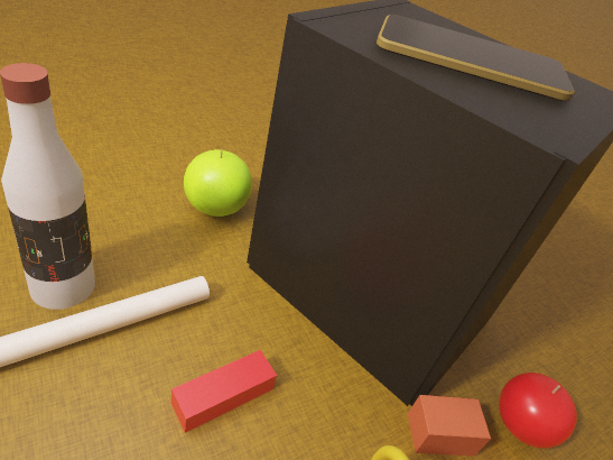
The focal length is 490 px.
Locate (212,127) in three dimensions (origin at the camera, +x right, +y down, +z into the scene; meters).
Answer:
(-0.150, -0.164, 0.772)

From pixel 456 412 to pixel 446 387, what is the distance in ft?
0.20

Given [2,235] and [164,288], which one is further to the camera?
[2,235]

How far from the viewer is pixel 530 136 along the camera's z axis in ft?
0.99

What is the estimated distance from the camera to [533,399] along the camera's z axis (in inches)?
17.29

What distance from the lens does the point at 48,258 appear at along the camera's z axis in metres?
0.43

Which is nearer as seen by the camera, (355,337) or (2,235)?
(355,337)

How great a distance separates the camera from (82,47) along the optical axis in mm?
887

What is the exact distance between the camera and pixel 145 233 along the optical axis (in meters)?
0.57

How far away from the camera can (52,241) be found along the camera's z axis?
1.374 ft

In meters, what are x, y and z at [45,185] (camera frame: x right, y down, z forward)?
(-0.206, -0.035, 0.385)

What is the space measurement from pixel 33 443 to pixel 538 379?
43.2 cm

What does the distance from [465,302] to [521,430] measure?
0.16 m

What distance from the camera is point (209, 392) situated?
419 millimetres

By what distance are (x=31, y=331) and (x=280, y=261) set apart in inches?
9.32

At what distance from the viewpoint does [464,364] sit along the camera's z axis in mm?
524
